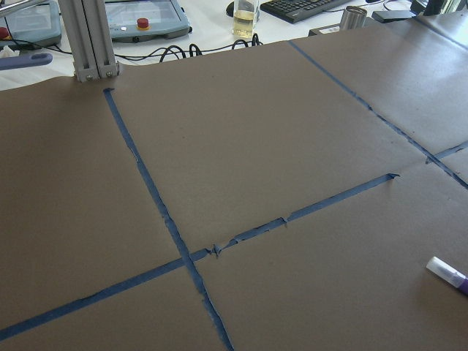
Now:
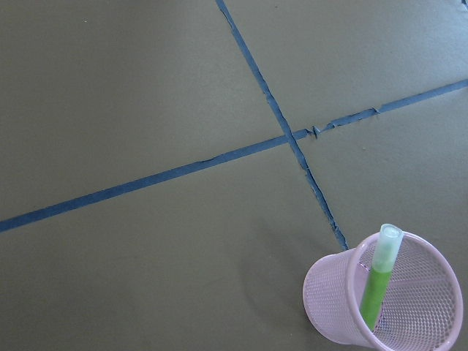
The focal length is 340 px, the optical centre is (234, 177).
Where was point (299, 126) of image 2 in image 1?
[198, 247]
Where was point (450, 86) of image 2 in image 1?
[365, 185]
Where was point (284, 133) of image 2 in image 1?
[181, 256]
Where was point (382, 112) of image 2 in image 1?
[291, 220]
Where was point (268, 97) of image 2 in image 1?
[167, 221]
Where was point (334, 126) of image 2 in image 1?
[237, 242]
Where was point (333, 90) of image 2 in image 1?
[237, 205]
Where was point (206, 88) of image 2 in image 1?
[101, 219]
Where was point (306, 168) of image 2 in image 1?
[203, 292]
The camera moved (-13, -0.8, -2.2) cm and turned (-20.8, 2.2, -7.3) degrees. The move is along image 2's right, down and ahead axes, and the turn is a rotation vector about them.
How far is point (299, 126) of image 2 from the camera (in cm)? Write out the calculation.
In image 1: (198, 247)
Lens distortion: small
Without the rotation = (198, 247) rotated by (20.8, -2.2, 7.3) degrees = (184, 116)
Disparity in x = 184 − 299 = -115 px
Pixels from centre = 184 − 234 = -50 px
Depth = (focal length × move right − pixels from centre × move ahead) ÷ disparity = (340 × (-13) − (-50) × (-2.2)) ÷ (-115) = (-4420 − 110) ÷ (-115) = -4530 ÷ (-115) = 39.4 cm
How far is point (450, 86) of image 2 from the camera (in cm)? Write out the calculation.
In image 1: (365, 185)
Lens distortion: small
Without the rotation = (365, 185) rotated by (20.8, -2.2, 7.3) degrees = (362, 75)
Disparity in x = 362 − 450 = -88 px
Pixels from centre = 362 − 234 = 128 px
Depth = (focal length × move right − pixels from centre × move ahead) ÷ disparity = (340 × (-13) − 128 × (-2.2)) ÷ (-88) = (-4420 − (-281.6)) ÷ (-88) = -4138.4 ÷ (-88) = 47.0 cm
